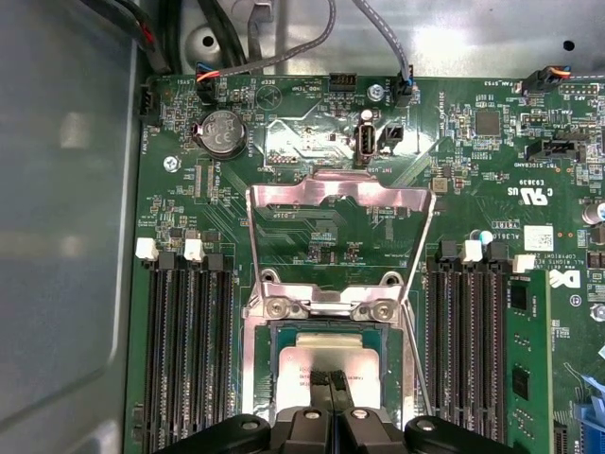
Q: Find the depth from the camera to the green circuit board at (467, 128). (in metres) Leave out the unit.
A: 0.17
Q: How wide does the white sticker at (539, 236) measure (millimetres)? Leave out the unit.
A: 13
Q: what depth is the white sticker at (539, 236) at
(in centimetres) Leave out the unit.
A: 17
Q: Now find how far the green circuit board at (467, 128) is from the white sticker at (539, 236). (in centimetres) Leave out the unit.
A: 6
